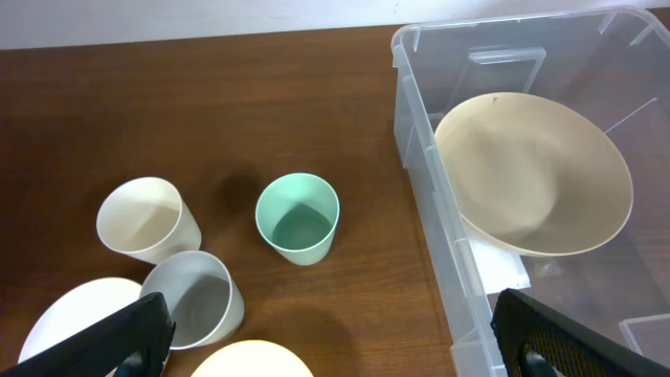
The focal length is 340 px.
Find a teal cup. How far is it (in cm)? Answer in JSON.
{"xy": [298, 203], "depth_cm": 36.9}
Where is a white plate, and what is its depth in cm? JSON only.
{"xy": [108, 293], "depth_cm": 32.6}
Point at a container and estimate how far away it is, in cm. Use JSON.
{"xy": [584, 58], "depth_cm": 40.2}
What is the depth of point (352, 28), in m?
0.566
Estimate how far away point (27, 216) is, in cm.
40.6
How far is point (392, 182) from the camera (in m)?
0.421
